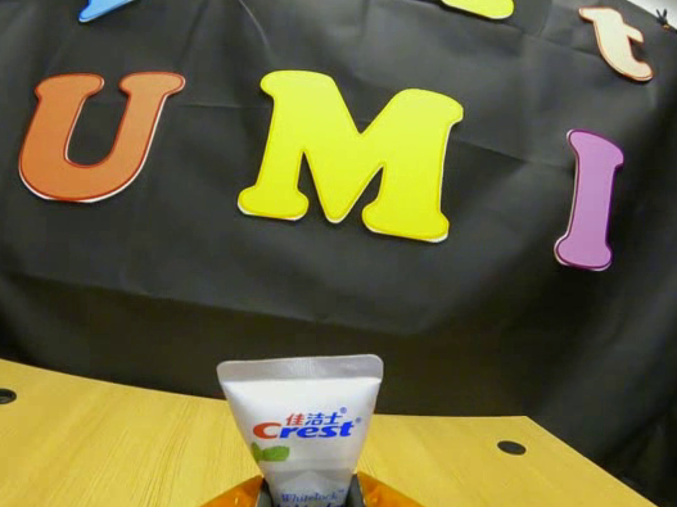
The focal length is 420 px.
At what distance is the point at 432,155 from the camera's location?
2.231 ft

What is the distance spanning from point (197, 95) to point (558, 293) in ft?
2.528

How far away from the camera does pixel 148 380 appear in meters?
0.611

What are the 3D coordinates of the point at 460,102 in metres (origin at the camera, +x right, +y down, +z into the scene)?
(0.225, -0.324, 0.692)

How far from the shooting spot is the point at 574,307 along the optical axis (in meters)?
0.734

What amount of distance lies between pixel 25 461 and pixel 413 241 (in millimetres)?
662

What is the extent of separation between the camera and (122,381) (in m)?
0.603

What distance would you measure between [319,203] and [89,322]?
444 mm

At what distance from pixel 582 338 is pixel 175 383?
81.3 centimetres

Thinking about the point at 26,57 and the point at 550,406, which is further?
the point at 550,406

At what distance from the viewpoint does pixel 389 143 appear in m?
0.668

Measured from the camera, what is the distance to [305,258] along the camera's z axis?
0.645 m

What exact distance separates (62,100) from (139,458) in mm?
679

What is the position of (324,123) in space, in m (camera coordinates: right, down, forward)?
(-0.020, -0.246, 0.652)

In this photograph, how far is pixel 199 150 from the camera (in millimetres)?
619

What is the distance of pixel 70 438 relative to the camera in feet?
1.259

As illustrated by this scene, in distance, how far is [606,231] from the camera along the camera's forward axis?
2.362 ft

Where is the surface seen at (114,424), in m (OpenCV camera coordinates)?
(-0.306, 0.256, 0.453)

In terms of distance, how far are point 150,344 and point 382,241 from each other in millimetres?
426

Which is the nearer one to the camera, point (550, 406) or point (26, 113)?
point (26, 113)
